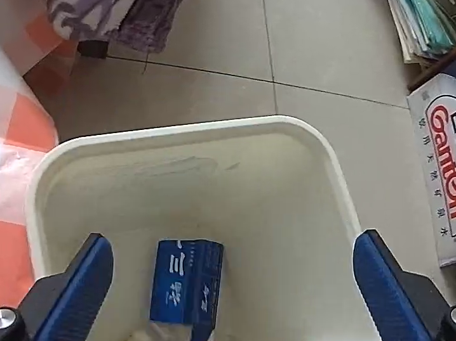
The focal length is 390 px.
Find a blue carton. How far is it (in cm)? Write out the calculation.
Pixel: (186, 270)
Endpoints: (152, 287), (219, 295)
Apparent span = sqrt((219 - 152)**2 + (295 - 287)**2) = 67 px
True span ~ 7.8 cm
Depth = focal length * true span / apparent span = 390 * 7.8 / 67 = 45.4 cm
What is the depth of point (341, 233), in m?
0.286
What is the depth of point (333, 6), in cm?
80.5
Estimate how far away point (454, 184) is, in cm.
62.4
